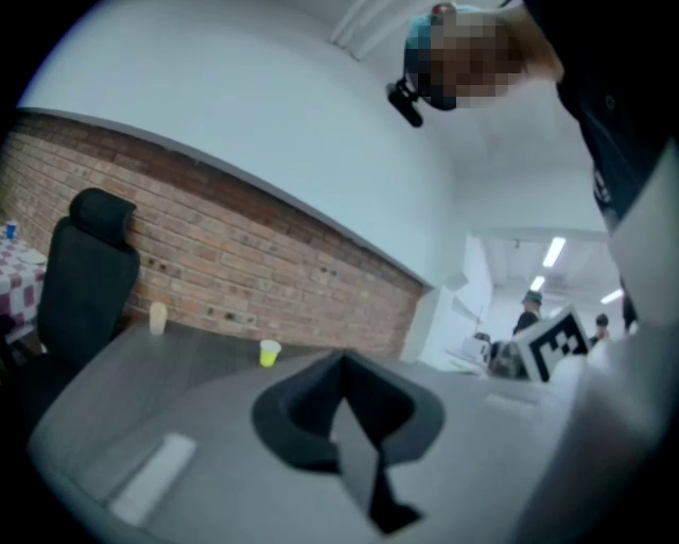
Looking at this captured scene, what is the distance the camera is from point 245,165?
0.457 m

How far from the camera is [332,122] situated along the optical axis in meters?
0.618

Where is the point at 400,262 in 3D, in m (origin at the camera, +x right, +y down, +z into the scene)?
(0.383, -0.055, 0.996)

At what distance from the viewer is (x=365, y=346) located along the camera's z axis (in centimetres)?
108.2

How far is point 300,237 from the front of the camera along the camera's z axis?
74.1cm

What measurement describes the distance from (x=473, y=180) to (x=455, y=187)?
23.2 cm

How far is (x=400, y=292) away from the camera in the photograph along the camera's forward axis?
4.099 feet

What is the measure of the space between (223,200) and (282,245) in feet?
1.045

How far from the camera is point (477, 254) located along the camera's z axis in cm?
239.3

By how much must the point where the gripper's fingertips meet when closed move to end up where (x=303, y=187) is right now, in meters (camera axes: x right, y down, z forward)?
(-0.156, -0.391, 0.482)

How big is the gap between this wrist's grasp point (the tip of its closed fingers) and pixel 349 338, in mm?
953

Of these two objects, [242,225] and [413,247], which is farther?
[413,247]

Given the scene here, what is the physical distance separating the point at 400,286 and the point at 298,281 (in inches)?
32.99

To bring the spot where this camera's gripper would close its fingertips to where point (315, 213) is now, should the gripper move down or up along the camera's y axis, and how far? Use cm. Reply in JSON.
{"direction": "up", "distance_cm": 30.9}

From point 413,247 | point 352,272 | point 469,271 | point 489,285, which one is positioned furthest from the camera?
point 489,285

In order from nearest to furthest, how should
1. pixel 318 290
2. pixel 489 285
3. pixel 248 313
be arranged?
pixel 248 313, pixel 318 290, pixel 489 285

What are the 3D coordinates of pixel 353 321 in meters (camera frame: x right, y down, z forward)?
(0.081, 0.316, 0.989)

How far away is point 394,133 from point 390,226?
0.688 m

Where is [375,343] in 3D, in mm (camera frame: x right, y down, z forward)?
(256, 544, 1136)

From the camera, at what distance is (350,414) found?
38.7 centimetres

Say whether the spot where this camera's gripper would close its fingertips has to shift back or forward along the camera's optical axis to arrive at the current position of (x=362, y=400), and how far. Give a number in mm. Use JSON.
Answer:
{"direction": "back", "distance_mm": 29}

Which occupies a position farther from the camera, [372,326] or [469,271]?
[469,271]

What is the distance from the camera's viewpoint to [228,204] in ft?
1.788

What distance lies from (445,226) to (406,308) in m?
0.877

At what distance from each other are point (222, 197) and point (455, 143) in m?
2.303

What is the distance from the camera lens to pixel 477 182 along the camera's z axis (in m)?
1.331

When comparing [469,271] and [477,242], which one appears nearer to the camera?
[469,271]
